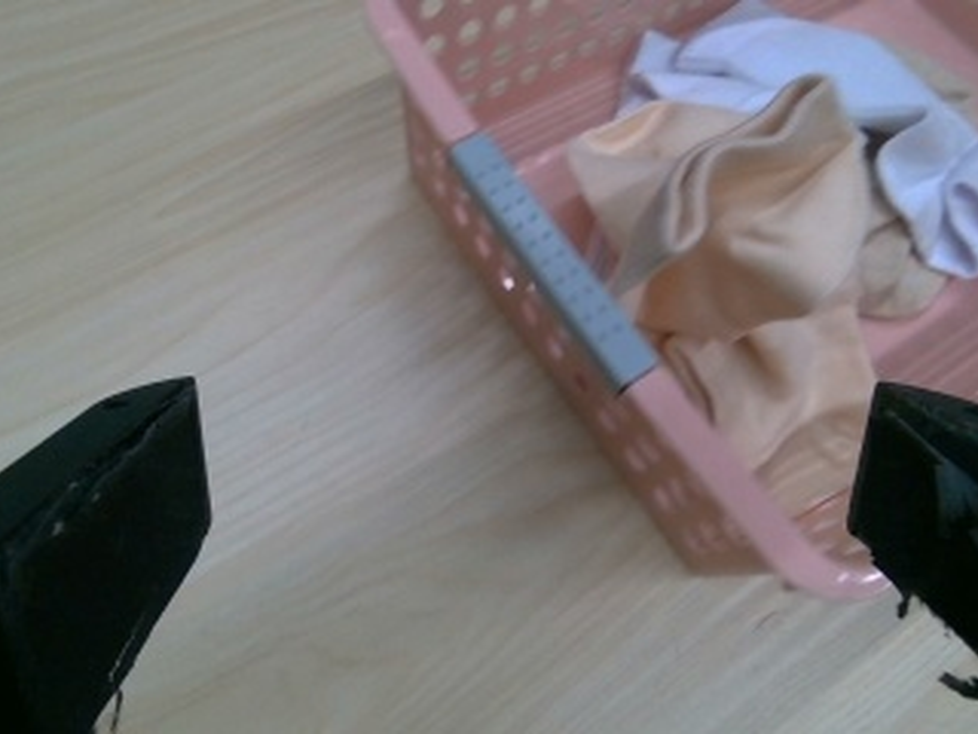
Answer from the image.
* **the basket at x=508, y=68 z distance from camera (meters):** 0.258
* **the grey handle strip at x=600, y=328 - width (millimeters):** 12
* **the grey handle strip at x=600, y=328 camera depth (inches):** 6.3
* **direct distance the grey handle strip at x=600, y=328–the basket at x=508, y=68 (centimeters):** 14.6
